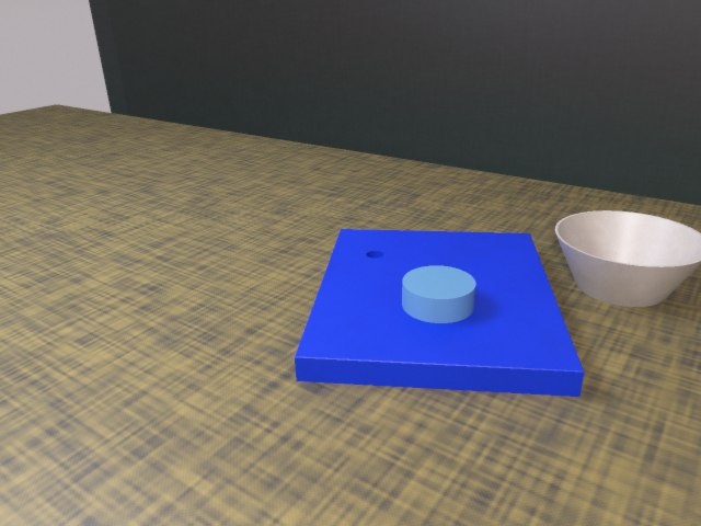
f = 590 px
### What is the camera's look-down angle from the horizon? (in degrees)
26°

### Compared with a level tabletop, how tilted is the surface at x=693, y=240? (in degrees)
65°

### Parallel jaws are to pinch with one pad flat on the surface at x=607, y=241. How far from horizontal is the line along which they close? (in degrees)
27°

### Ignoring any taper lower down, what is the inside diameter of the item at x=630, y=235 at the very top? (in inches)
4.1 inches

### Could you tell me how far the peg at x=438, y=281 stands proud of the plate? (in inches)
0.7 inches

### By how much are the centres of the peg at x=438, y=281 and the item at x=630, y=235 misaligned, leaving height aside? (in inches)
6.3 inches

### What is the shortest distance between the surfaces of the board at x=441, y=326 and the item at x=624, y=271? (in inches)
0.7 inches

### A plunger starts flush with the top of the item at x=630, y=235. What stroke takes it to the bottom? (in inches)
1.6 inches

